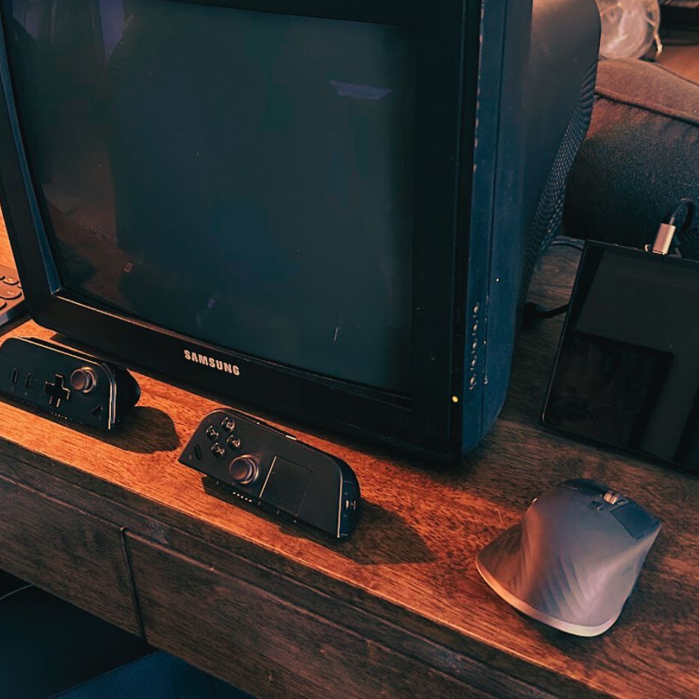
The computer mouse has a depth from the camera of 72.7 centimeters.
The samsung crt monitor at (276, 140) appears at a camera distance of 79.2 centimeters.
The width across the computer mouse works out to 9.4 centimeters.
